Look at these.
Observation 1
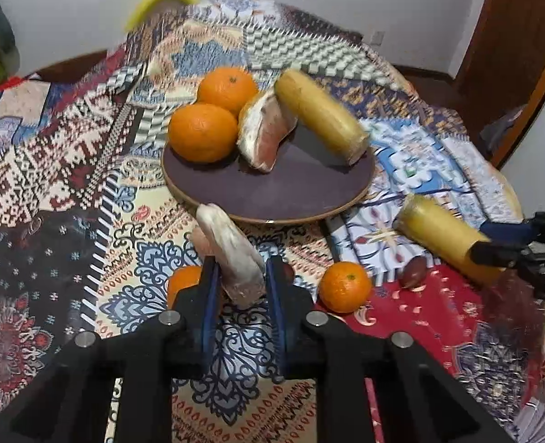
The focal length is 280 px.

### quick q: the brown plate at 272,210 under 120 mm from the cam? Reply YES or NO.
NO.

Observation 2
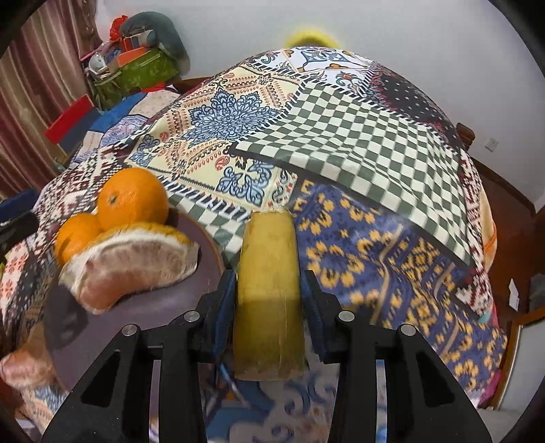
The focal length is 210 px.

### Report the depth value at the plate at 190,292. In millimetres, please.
About 131 mm.

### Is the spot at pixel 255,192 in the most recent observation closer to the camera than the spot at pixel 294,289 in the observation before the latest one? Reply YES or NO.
NO.

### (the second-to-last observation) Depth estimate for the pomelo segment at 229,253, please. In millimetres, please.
About 110 mm.

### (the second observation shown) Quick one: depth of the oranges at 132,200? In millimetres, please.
About 130 mm.

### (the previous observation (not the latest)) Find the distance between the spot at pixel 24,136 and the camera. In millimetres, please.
About 488 mm.

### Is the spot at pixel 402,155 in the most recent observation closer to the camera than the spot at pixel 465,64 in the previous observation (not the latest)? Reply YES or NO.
YES.

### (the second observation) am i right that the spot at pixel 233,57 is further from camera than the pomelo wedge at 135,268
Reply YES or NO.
YES.

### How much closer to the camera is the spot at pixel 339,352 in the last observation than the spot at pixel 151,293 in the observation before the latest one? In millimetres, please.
104 mm.

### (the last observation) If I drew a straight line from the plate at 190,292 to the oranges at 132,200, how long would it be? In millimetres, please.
About 79 mm.

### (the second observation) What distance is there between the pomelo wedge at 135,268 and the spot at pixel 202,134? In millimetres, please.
About 195 mm.

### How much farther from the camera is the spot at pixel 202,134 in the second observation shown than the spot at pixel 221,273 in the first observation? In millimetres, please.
134 mm.

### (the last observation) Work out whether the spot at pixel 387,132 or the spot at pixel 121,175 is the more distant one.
The spot at pixel 387,132.

